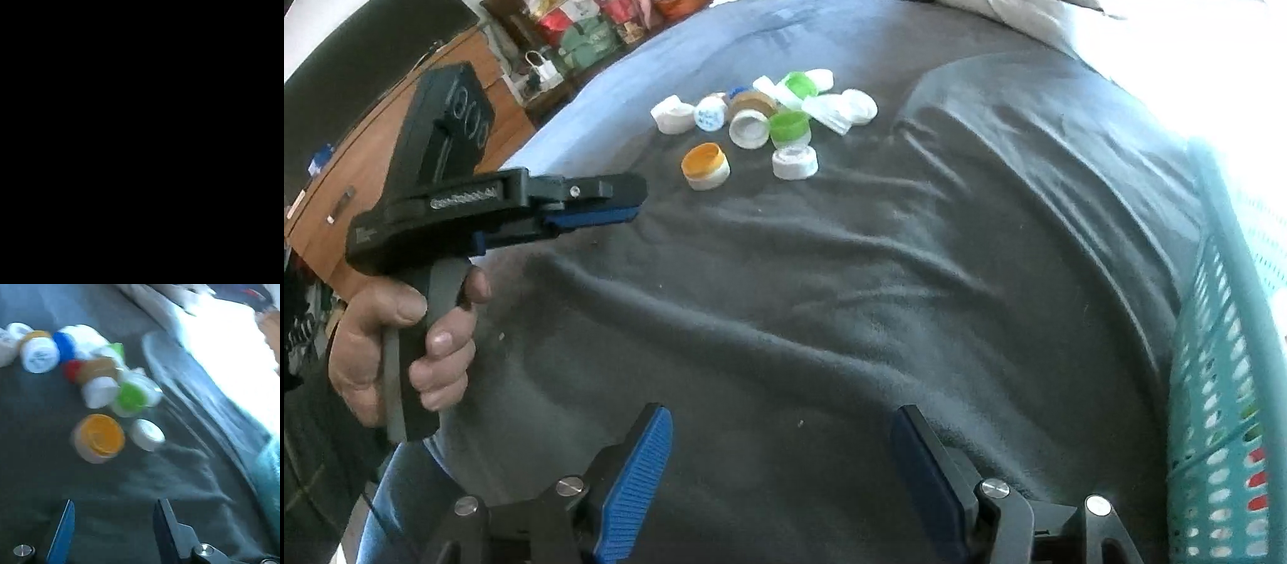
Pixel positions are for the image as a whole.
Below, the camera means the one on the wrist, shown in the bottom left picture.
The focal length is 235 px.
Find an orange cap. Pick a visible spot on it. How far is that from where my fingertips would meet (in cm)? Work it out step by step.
Where the fingertips would meet: at (111, 508), depth ≈ 13.1 cm
Orange cap: at (99, 437), depth ≈ 17.5 cm
Ahead = object depth − fingertip depth = 17.5 − 13.1 = 4.4 cm
Right of the fingertips ≈ -0.9 cm
Down from the fingertips ≈ -4.2 cm
Straight-line distance = √(ahead² + right² + down²) = √(4.4² + (-0.9)² + (-4.2)²) = 6.1 cm
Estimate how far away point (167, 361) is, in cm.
42.2
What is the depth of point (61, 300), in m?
0.308
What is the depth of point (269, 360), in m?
0.991
